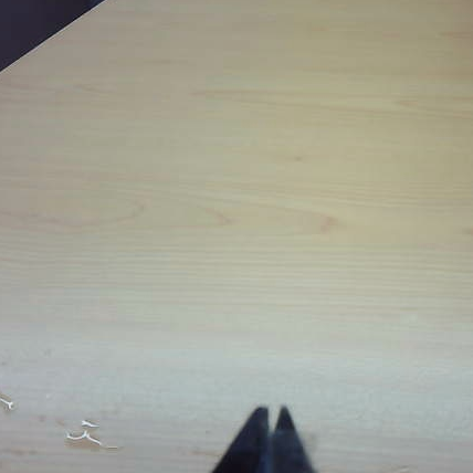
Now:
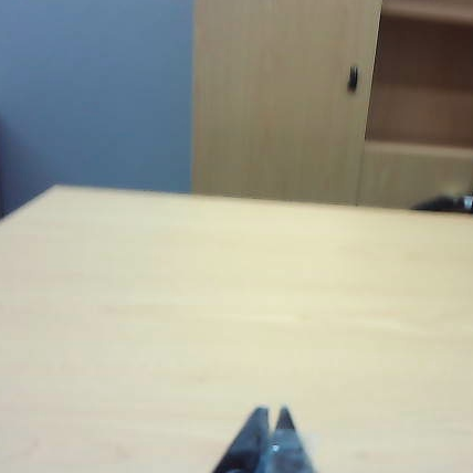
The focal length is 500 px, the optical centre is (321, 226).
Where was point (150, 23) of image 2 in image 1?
out of view
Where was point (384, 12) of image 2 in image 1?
out of view
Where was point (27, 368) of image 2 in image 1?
[126, 144]
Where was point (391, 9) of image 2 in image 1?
out of view
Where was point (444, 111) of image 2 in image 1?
out of view
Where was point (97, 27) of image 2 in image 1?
out of view
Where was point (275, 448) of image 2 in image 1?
on the gripper
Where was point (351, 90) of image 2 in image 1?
out of view
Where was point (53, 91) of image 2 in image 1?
out of view
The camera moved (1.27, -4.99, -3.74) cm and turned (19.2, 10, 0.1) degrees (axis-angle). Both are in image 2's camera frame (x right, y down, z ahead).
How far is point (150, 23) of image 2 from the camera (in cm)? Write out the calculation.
In image 1: out of view, so can't triangulate
Estimated depth ≈ 202.1 cm
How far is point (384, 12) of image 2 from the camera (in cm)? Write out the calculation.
In image 1: out of view, so can't triangulate
Estimated depth ≈ 153.2 cm
